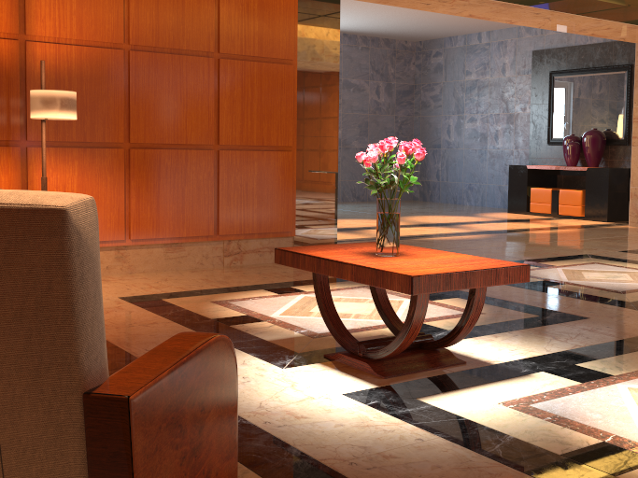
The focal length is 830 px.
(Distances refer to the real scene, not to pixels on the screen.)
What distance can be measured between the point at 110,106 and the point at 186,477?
5329 millimetres

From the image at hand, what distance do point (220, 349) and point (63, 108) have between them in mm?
4147

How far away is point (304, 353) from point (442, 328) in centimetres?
103

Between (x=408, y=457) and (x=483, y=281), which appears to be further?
(x=483, y=281)

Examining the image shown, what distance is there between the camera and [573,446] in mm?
2965

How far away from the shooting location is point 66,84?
260 inches

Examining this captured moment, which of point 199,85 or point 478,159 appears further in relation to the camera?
point 478,159

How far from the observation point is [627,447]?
116 inches

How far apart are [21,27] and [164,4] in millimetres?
1163

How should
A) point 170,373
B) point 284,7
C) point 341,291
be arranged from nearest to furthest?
point 170,373, point 341,291, point 284,7

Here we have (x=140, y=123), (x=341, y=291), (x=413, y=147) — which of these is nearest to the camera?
(x=413, y=147)

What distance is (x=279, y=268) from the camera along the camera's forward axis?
7.46 m

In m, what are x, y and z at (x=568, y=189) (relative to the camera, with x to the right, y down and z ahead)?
(4.30, -0.86, 14.00)

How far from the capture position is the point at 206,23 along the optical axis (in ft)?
23.6

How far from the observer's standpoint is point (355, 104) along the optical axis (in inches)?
675

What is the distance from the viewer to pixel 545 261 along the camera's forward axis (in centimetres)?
804

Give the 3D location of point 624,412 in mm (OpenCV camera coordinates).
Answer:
(1260, 716, 3354)

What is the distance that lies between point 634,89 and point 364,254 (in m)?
9.24

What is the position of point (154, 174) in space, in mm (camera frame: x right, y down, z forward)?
(-1374, -548, 7062)

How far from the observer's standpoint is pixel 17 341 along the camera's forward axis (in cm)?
169

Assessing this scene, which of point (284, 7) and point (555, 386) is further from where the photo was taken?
point (284, 7)

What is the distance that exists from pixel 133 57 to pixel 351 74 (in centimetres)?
1057

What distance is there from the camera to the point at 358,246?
4526 millimetres
